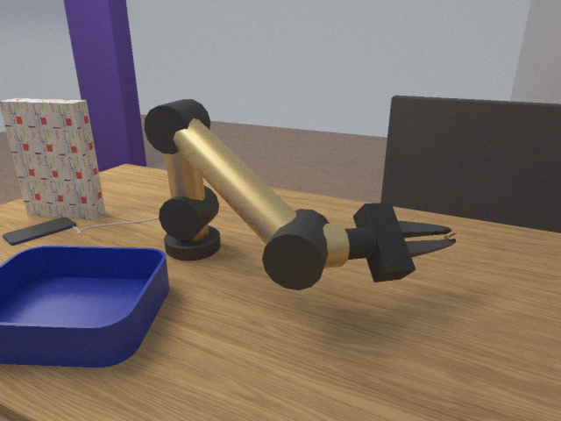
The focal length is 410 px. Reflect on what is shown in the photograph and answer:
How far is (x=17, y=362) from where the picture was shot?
23.46 inches

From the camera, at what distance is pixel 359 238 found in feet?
2.198

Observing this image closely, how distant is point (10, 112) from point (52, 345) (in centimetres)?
70.0

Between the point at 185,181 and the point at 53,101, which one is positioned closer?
the point at 185,181

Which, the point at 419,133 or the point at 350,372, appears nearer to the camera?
the point at 350,372

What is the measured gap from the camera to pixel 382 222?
70.3 cm

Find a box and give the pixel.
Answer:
(54, 157)

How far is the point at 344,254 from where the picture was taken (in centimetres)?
64.7

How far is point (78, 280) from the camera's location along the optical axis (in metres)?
0.805

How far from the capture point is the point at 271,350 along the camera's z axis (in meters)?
0.627

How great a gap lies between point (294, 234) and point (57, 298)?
0.473m

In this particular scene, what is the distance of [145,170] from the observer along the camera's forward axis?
150.8cm

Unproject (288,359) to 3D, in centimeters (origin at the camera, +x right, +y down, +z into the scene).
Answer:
(1.2, 22.3, 61.0)

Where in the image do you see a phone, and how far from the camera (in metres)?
(38, 231), 1.002 metres

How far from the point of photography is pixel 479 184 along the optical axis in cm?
148.4

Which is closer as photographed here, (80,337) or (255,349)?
(80,337)

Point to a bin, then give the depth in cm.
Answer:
(79, 301), 73.9 cm

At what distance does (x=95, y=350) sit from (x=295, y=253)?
0.317 metres

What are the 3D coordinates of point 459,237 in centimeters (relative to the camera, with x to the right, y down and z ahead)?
(43.9, 6.5, 99.6)

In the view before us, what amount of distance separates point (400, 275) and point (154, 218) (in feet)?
2.218
